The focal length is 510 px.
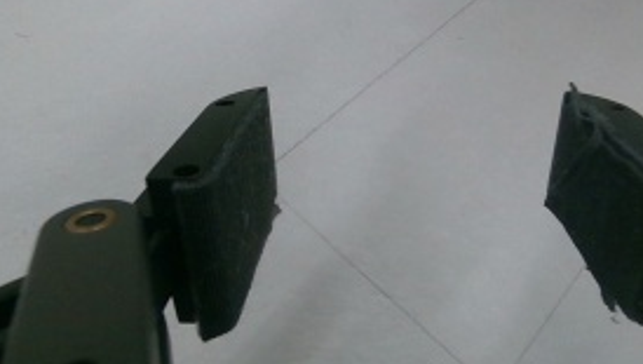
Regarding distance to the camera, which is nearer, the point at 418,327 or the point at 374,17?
the point at 418,327

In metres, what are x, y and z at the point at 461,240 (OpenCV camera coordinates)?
(0.042, 0.017, 0.147)

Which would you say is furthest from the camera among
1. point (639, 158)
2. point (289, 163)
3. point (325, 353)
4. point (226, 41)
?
point (226, 41)

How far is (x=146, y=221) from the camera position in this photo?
79 mm

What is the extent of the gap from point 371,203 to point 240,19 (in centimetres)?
8.6

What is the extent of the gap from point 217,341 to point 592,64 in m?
0.16

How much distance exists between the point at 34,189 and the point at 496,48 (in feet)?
0.52

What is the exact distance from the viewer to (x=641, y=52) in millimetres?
184

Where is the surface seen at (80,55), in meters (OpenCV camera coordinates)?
(-0.080, -0.043, 0.179)

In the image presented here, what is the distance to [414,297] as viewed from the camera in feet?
0.46

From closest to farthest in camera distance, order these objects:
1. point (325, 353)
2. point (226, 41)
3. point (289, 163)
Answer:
1. point (325, 353)
2. point (289, 163)
3. point (226, 41)

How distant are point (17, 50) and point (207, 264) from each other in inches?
5.57

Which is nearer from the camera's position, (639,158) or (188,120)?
(639,158)

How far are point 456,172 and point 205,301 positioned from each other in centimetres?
10.0

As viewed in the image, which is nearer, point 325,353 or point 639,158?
point 639,158

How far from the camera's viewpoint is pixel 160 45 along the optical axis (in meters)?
0.18

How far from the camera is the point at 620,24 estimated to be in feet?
0.62

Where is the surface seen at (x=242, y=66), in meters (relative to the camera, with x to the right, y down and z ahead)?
(-0.026, -0.039, 0.177)

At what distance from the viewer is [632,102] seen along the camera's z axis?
0.564 ft

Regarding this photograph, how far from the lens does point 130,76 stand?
0.17 m

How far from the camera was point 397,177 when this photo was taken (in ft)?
0.52

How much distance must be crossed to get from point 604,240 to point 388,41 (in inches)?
4.66

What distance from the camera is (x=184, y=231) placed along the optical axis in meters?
0.08
